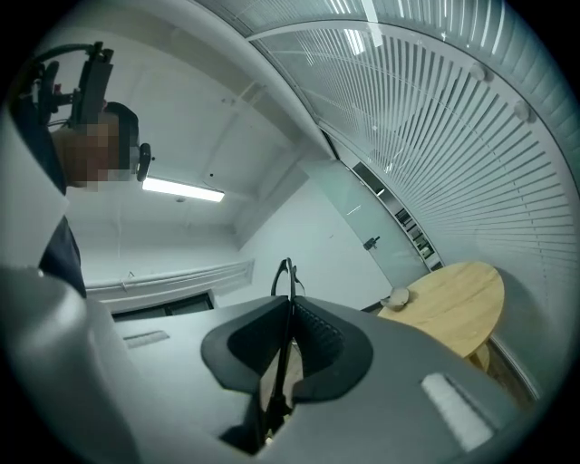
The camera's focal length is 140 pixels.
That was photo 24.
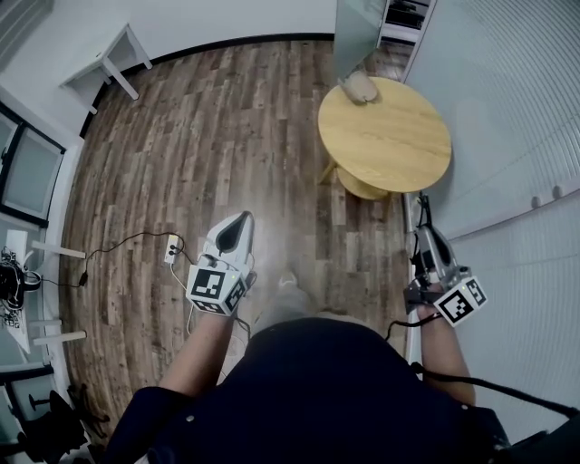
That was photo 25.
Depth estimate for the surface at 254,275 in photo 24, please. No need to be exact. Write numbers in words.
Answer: Three hundred twenty-nine centimetres
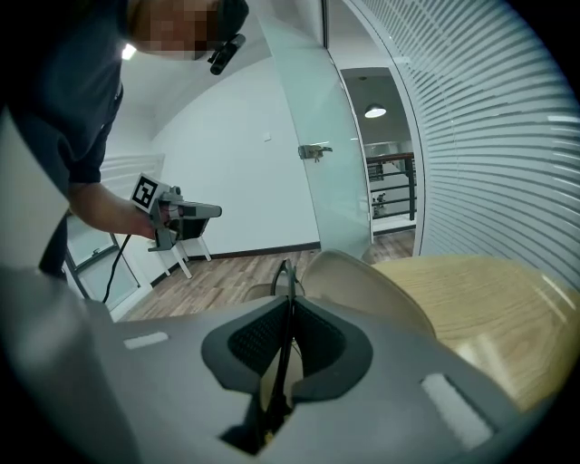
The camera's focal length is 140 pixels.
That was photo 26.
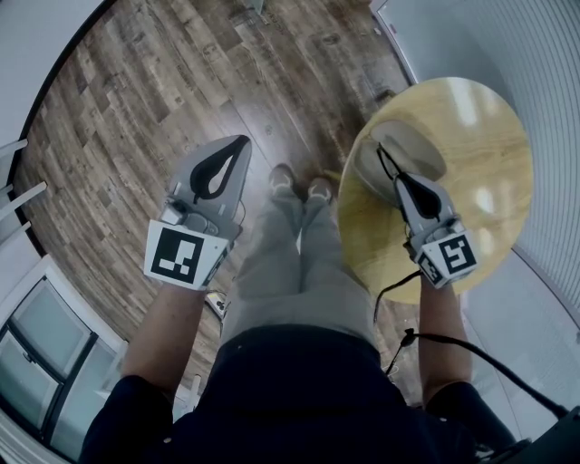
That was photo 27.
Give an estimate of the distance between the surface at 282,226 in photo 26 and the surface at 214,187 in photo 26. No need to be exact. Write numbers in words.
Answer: One hundred fourteen centimetres
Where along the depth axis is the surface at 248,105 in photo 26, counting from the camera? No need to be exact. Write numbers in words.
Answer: One hundred twenty-seven centimetres
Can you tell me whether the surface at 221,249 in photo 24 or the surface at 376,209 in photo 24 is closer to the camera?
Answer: The surface at 376,209 in photo 24
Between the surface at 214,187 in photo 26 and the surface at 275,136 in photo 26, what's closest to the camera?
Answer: The surface at 275,136 in photo 26
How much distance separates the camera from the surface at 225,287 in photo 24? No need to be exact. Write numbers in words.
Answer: Two hundred eighty-three centimetres
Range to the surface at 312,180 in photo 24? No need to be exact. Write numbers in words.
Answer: One hundred sixty-three centimetres
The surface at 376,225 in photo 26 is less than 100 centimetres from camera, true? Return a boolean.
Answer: False
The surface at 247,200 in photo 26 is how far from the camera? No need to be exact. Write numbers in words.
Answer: One hundred seventy-four centimetres
